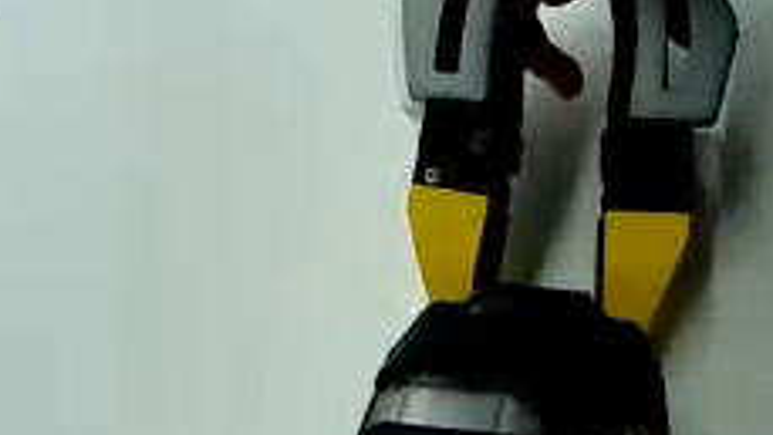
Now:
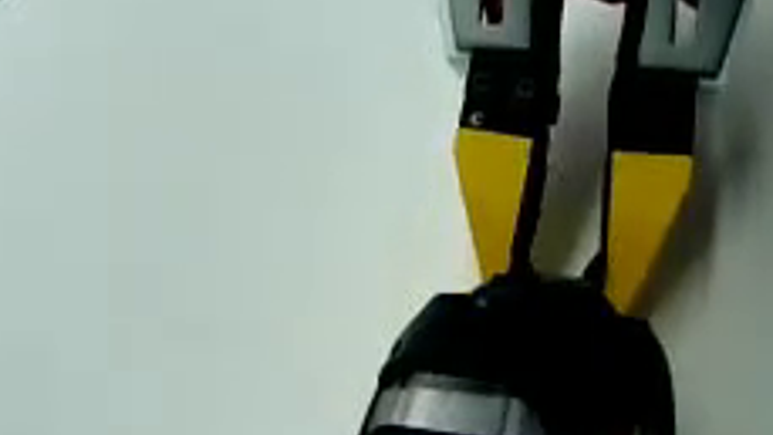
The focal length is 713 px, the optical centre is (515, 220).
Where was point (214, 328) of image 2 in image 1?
[198, 349]
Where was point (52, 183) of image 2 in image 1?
[32, 205]
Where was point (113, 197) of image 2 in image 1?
[92, 217]
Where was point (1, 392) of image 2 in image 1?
out of view
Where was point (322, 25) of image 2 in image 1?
[299, 31]
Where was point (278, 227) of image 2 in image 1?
[259, 242]
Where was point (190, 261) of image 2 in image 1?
[172, 280]
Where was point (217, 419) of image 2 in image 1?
out of view
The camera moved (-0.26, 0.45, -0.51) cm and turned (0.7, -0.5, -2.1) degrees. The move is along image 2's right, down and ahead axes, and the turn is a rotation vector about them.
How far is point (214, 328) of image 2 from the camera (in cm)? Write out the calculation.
Same point in image 1: (198, 349)
Lens distortion: too large to triangulate
Depth by eye ≈ 19.3 cm
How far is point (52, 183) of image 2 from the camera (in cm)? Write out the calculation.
Same point in image 1: (32, 205)
Lens distortion: too large to triangulate
Depth by eye ≈ 23.2 cm
